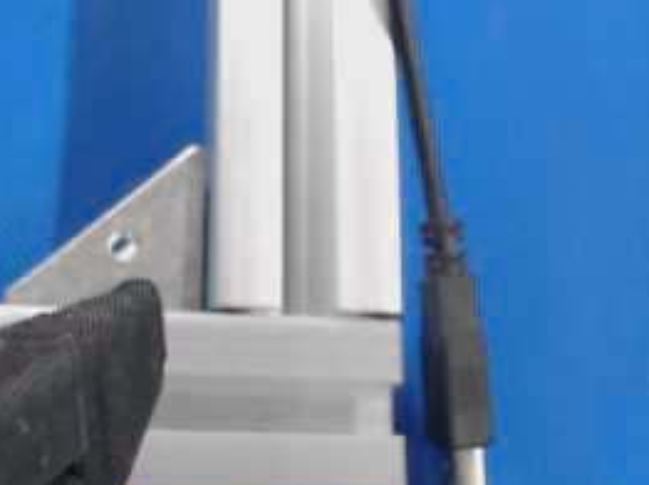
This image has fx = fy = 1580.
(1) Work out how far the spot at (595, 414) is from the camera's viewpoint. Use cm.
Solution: 26.5 centimetres
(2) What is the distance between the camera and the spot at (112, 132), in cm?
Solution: 27.3 centimetres
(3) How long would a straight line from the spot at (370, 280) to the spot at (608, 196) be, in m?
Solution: 0.063 metres
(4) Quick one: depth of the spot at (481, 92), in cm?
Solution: 28.9 centimetres
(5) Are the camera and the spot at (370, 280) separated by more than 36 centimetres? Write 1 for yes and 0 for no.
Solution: 0
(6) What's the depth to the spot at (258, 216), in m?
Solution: 0.243 metres
